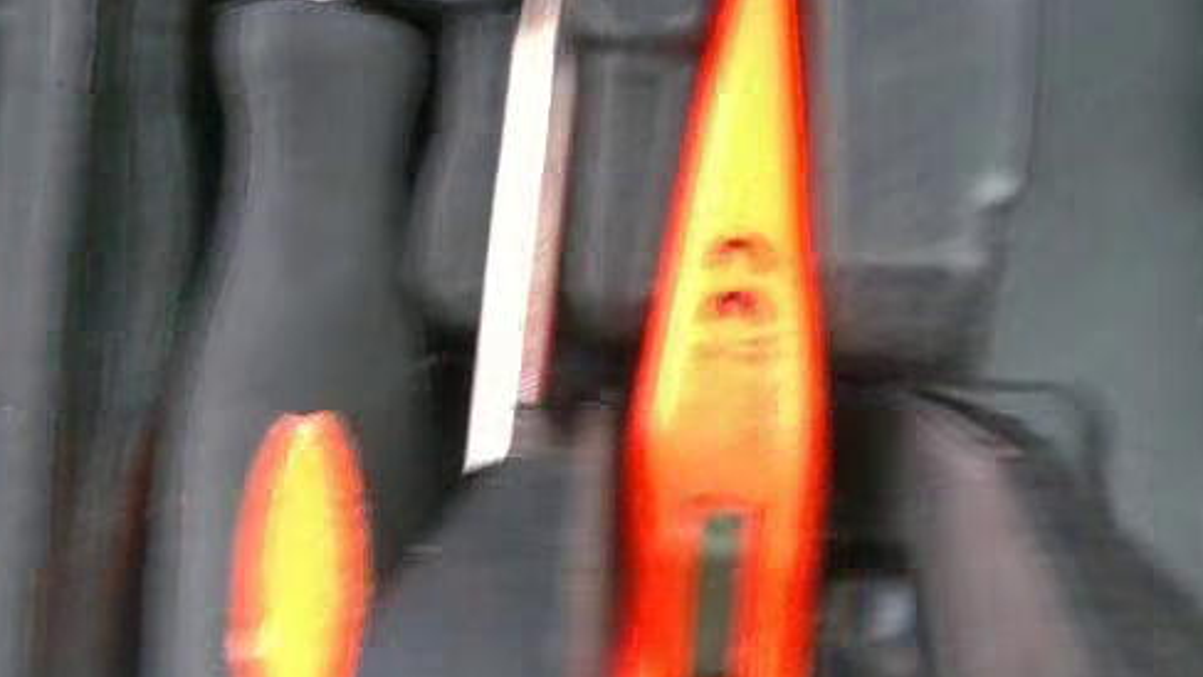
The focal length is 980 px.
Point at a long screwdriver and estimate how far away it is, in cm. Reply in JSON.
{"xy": [292, 470], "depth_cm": 8.6}
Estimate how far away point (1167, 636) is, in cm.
6.4
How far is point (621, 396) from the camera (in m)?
0.098
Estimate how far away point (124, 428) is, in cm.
9.0
